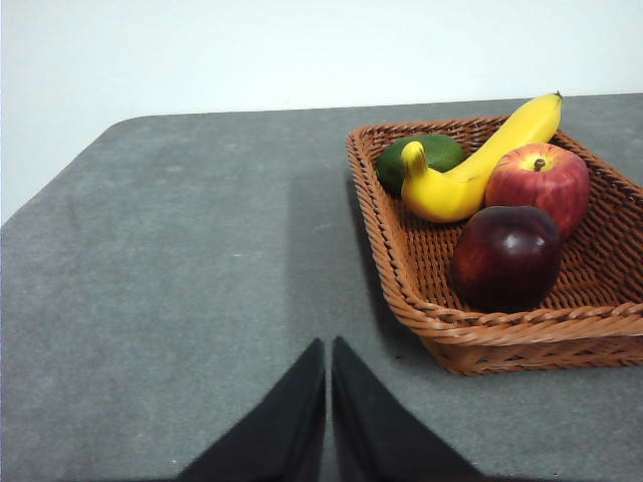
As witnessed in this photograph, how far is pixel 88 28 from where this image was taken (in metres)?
0.621

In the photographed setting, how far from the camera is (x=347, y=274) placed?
345 millimetres

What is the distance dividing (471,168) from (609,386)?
7.35 inches

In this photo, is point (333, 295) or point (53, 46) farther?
point (53, 46)

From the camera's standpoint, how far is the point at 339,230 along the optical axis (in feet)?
1.310

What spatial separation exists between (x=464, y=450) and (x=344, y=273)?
0.508ft

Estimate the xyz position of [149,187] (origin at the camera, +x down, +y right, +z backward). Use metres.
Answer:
(-0.057, -0.190, -0.482)

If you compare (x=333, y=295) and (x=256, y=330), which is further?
(x=333, y=295)

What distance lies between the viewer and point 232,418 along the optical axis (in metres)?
0.242

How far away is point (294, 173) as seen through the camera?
0.504m

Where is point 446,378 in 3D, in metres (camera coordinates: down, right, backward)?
(0.078, 0.067, -0.260)

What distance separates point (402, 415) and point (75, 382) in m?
0.247

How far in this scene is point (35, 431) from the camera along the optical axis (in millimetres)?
237

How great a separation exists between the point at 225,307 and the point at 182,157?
0.983 ft

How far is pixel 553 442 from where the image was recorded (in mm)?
225

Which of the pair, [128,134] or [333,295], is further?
[128,134]

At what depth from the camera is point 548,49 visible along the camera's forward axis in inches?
27.14

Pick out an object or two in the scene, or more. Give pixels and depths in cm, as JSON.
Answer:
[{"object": "dark purple plum", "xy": [506, 256], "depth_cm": 25.8}, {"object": "banana", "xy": [480, 162], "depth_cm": 37.4}, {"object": "green fruit", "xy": [444, 150], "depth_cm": 40.0}, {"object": "brown wicker basket", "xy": [472, 326], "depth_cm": 21.2}, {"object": "red apple", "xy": [538, 181], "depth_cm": 31.3}]
